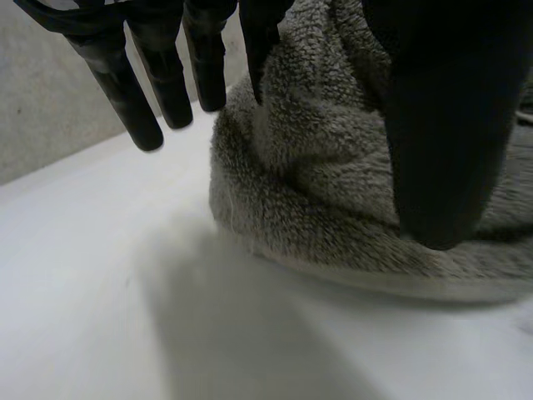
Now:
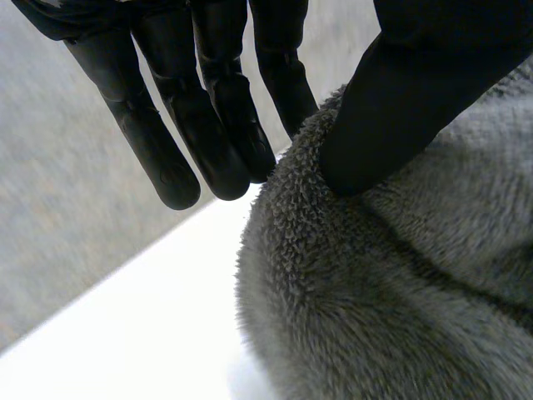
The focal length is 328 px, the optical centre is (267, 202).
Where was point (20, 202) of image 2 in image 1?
out of view
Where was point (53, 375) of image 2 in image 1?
out of view
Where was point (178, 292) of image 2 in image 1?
[57, 192]
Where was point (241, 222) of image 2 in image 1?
hidden
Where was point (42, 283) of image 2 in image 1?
out of view
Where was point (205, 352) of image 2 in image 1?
[51, 233]
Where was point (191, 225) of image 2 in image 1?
[102, 145]
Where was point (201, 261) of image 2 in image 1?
[92, 169]
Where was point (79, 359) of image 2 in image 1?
out of view
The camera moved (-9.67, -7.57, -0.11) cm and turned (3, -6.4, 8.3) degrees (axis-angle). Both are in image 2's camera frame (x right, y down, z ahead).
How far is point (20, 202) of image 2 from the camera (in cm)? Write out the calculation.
In image 1: out of view, so can't triangulate
Estimated depth ≈ 53.7 cm
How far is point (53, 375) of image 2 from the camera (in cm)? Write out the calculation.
In image 1: out of view, so can't triangulate
Estimated depth ≈ 41.8 cm
